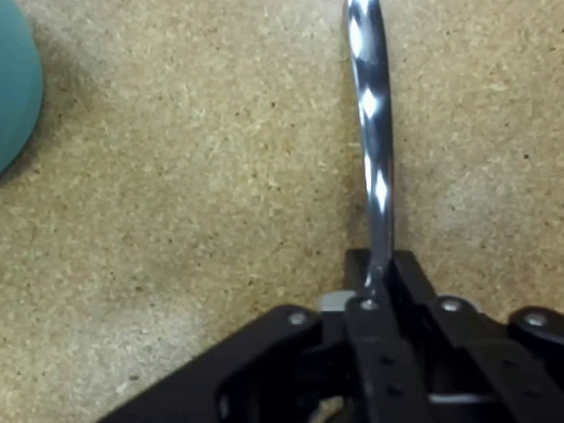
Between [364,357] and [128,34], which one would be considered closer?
[364,357]

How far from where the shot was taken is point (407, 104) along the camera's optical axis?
0.616 feet

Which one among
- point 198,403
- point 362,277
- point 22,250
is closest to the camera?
point 198,403

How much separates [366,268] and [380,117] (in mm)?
55

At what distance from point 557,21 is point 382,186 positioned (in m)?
0.102

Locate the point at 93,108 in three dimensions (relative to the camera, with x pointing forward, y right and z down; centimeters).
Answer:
(18.4, -6.7, -3.7)

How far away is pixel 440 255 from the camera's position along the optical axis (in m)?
0.177

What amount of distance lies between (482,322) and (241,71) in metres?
0.121

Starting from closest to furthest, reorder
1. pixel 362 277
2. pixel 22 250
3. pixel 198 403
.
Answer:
1. pixel 198 403
2. pixel 362 277
3. pixel 22 250

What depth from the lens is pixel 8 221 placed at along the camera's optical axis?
175mm

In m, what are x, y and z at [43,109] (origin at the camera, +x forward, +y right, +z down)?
(0.183, -0.085, -0.036)

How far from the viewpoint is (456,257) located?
0.178 m

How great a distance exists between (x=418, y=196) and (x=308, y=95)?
0.054 meters

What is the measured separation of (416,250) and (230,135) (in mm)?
78

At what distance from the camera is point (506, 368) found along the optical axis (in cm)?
9.4

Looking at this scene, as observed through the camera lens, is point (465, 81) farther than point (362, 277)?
Yes

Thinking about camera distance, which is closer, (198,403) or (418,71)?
(198,403)

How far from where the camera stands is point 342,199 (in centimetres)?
18.0

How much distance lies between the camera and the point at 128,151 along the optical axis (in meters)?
0.181

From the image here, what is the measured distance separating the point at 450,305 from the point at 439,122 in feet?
0.276

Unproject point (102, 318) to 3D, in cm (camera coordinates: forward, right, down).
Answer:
(17.0, -6.0, 3.6)

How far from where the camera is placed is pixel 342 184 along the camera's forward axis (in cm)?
18.1

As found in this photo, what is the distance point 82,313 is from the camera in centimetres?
17.0
